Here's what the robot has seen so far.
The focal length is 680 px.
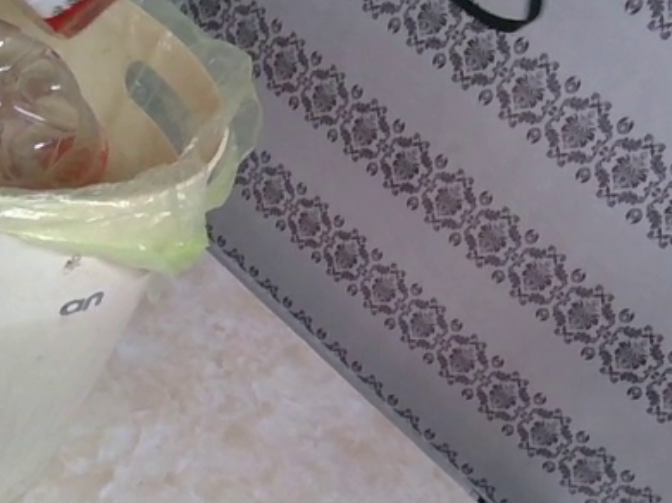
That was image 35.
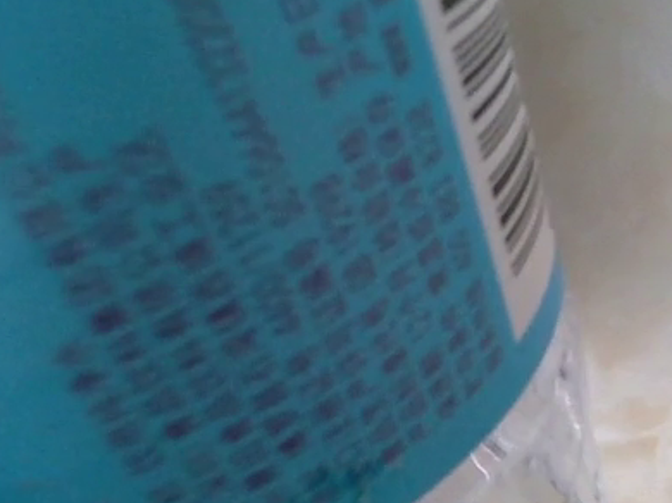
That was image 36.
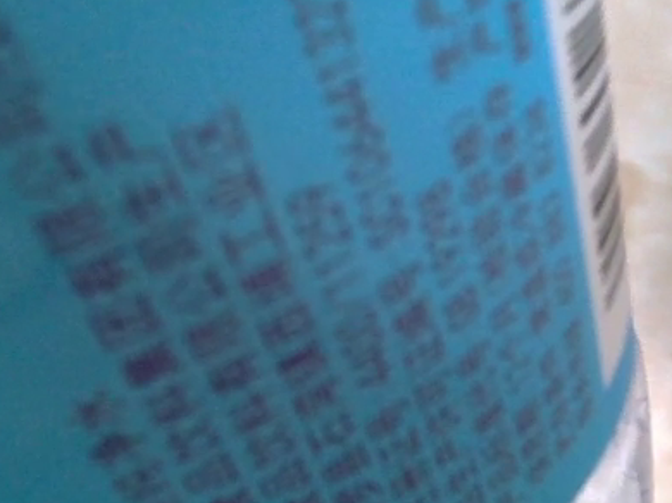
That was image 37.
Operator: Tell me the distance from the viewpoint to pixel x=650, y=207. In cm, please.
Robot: about 28 centimetres
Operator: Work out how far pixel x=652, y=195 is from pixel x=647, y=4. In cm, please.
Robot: about 7 centimetres
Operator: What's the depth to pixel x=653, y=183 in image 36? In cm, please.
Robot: about 12 centimetres
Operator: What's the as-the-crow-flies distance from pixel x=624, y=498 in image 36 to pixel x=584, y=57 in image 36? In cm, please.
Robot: about 9 centimetres
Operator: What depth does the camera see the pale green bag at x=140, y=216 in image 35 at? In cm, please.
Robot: about 29 centimetres
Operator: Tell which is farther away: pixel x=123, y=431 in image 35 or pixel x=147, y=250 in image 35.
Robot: pixel x=123, y=431 in image 35
